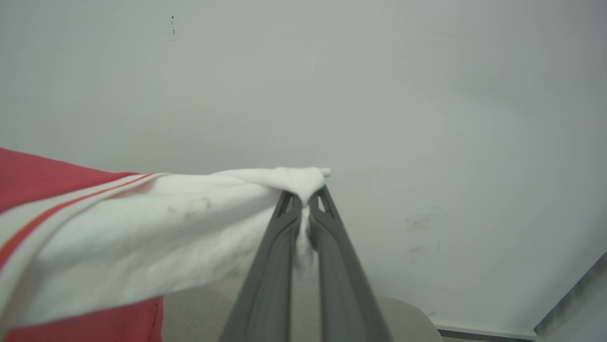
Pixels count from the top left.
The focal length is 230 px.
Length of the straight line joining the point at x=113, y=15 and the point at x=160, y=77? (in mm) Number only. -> 155
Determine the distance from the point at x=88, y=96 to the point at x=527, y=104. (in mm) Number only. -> 1011
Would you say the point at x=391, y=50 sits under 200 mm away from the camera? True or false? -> false
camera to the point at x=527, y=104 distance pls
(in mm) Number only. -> 467
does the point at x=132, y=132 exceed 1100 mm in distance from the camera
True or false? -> false
